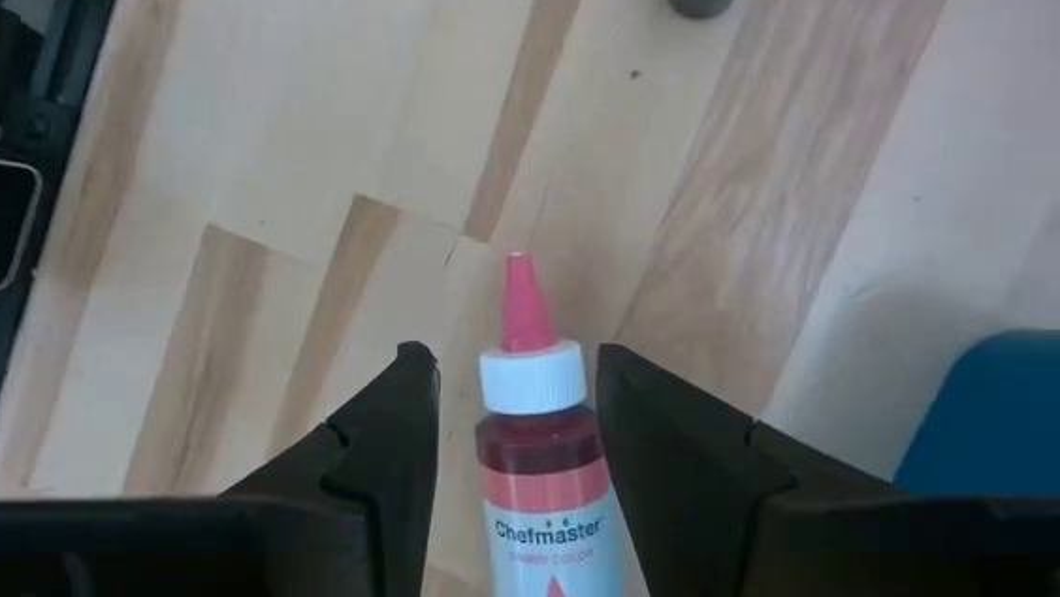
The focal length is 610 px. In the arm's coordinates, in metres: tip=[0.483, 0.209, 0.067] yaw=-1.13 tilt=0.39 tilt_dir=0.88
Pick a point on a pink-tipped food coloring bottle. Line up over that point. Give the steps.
Pink-tipped food coloring bottle: pixel (537, 456)
Where the gripper would land: (531, 335)
Error right in the image ~ 0.001 m
Error up in the image ~ -0.025 m
Image right, in the arm's axes = (cos(yaw), sin(yaw)) = (cos(-1.13), sin(-1.13)) = (0.427, -0.904)
Image up, in the arm's axes = (-sin(yaw), cos(yaw)) = (0.904, 0.427)
Move = error right * image right + error up * image up = 0.001 * (0.427, -0.904) + (-0.025) * (0.904, 0.427) = (-0.022, -0.012) m
Target = tip + move = (0.483, 0.209) + (-0.022, -0.012) = (0.461, 0.197) m
Length of the move = sqrt((-0.022)**2 + (-0.012)**2) = 0.025 m
Lined up already (within 0.02 m)? 0.025 >= 0.02, so no
